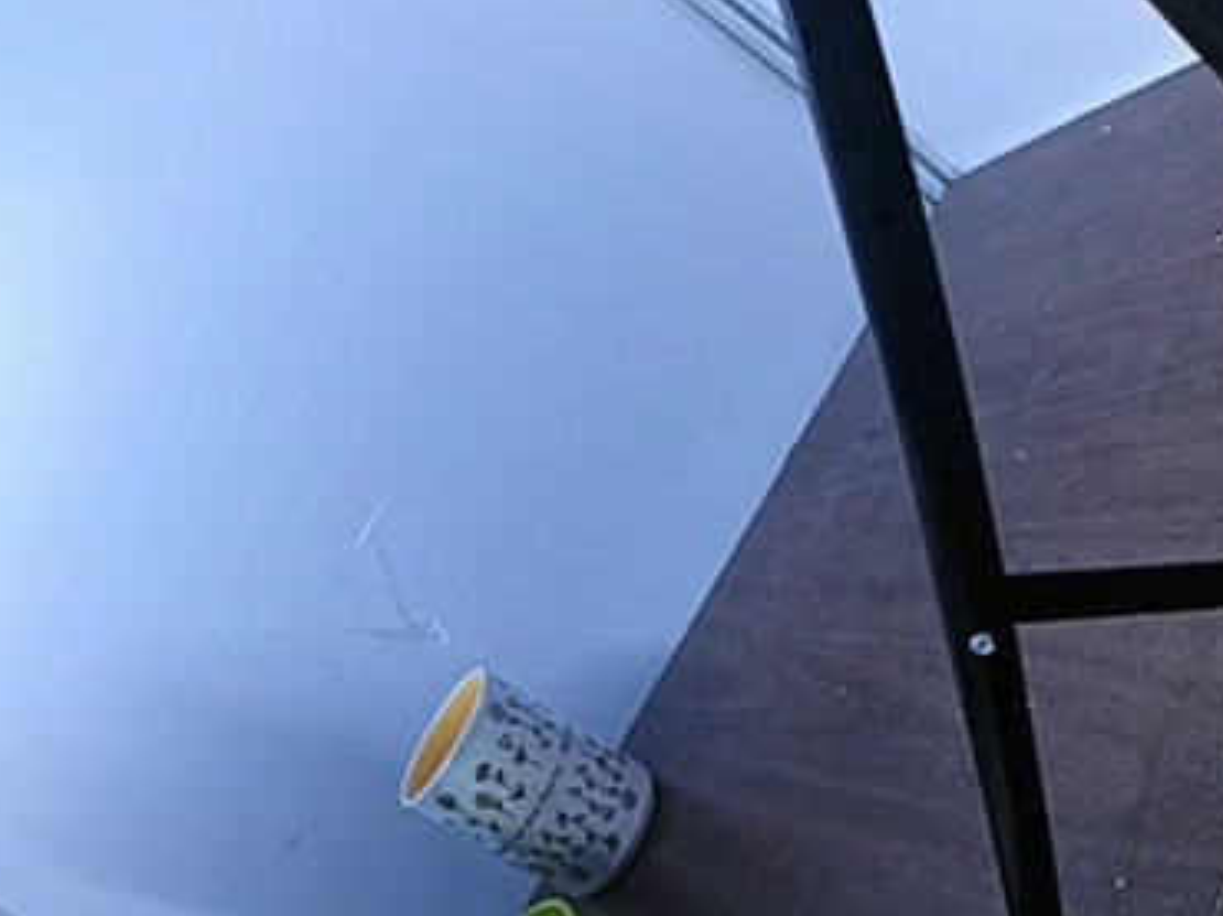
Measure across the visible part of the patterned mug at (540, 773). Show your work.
True size ≈ 8.0 cm
Edges: (496, 852), (567, 726)
Apparent size = √((567 − 496)² + (852 − 726)²) = 145 px
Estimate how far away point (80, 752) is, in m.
0.63
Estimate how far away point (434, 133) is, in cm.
73.5
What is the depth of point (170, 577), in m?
0.66
